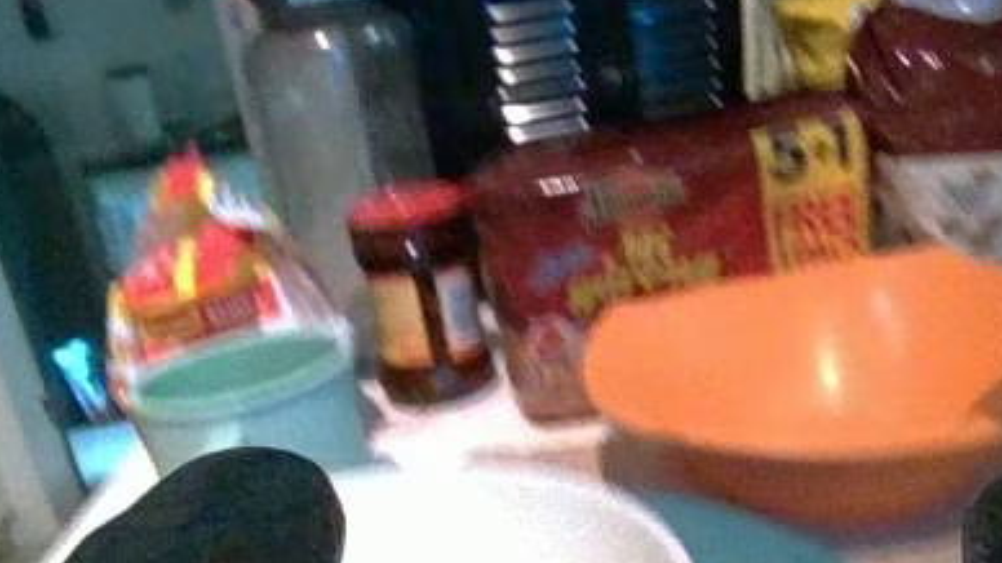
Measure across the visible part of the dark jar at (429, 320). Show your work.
Real size ≈ 10.8 cm
Edge pixels: (402, 184), (446, 400)
Size in the image = √((446 - 402)² + (400 - 184)²) = 220 px
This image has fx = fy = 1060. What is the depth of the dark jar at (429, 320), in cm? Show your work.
Depth = focal length · real size / size in the image = 1060 · 10.8 / 220 = 52.0 cm
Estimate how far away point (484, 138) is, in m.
0.608
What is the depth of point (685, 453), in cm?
33.9
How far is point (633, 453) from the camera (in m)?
0.441
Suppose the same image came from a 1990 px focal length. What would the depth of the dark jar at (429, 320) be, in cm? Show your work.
Depth = focal length · real size / size in the image = 1990 · 10.8 / 220 = 97.7 cm
